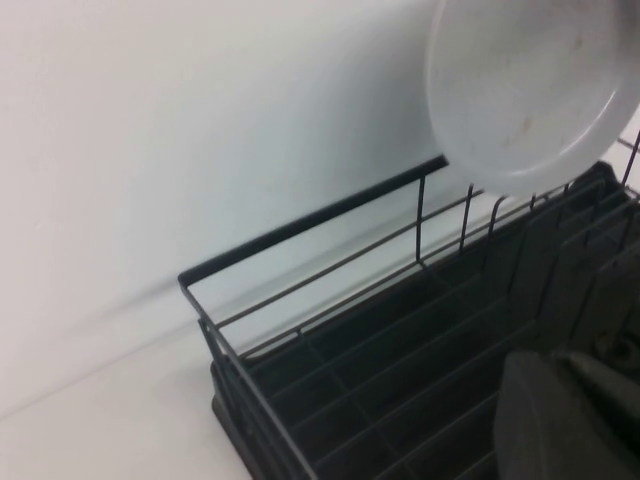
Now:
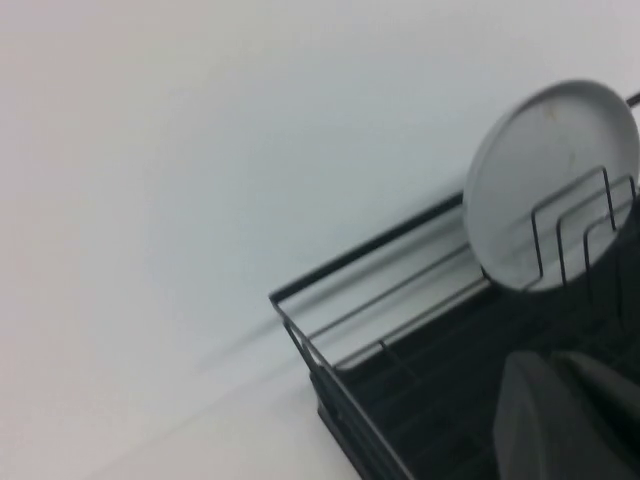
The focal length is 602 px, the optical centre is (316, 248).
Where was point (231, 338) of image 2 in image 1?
[110, 303]
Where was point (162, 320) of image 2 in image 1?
[19, 279]
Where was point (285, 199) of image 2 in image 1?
[208, 142]
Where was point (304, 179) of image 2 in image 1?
[237, 120]
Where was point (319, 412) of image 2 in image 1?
[214, 406]
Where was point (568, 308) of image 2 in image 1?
[503, 312]
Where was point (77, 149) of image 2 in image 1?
out of view
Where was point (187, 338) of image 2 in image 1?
[51, 301]
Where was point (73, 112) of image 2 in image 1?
out of view
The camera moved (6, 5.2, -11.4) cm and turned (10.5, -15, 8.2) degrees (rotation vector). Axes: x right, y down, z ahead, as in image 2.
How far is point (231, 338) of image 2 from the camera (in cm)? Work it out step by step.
Same point in image 1: (110, 303)
Lens distortion: small
Without the rotation = (110, 303) rotated by (-10.5, 15, -8.2) degrees = (288, 430)
Parallax in y = 430 - 338 = 92 px
Pixels from centre = 430 - 248 = 182 px
Depth = (focal length · move down - pixels from centre · move ahead) / parallax = (602 · 5.2 - 182 · (-11.4)) / 92 = (3130.4 - (-2074.8)) / 92 = 5205.2 / 92 = 56.6 cm
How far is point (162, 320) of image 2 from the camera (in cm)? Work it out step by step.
Same point in image 1: (19, 279)
Lens distortion: small
Without the rotation = (19, 279) rotated by (-10.5, 15, -8.2) degrees = (205, 414)
Parallax in y = 414 - 320 = 94 px
Pixels from centre = 414 - 248 = 166 px
Depth = (focal length · move down - pixels from centre · move ahead) / parallax = (602 · 5.2 - 166 · (-11.4)) / 94 = (3130.4 - (-1892.4)) / 94 = 5022.8 / 94 = 53.4 cm
